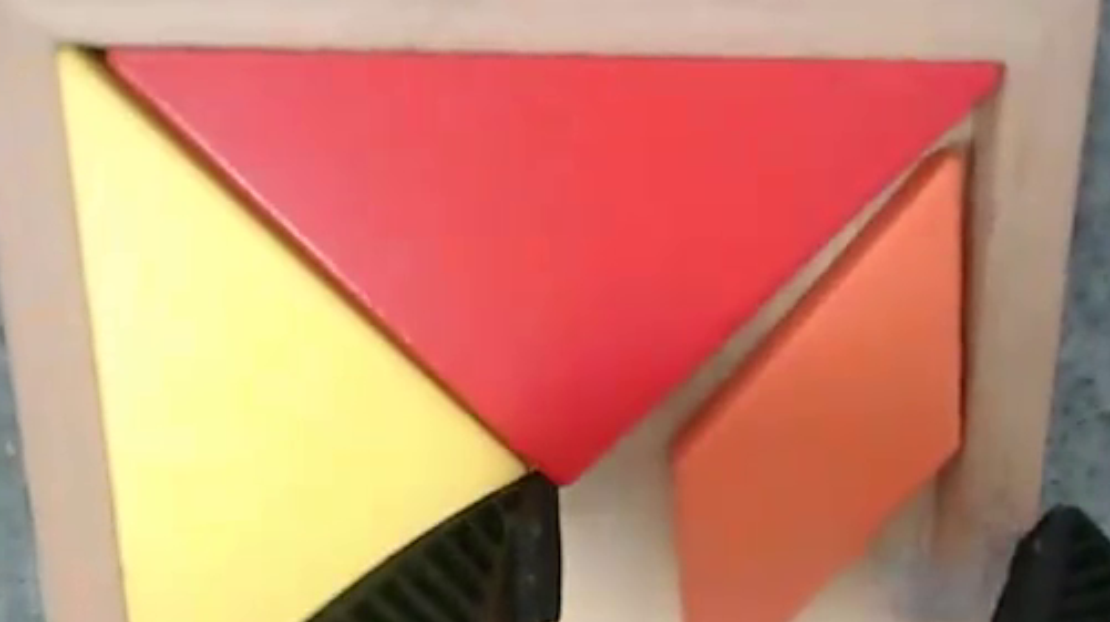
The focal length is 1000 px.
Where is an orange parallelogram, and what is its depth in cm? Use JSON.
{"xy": [827, 434], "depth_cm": 12.6}
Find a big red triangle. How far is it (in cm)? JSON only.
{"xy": [552, 235], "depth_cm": 12.2}
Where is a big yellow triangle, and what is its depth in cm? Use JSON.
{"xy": [242, 454], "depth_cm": 12.9}
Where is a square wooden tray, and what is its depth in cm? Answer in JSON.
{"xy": [1026, 211], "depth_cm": 12.2}
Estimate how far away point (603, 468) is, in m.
0.13
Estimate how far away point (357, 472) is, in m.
0.13
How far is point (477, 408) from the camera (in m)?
0.13
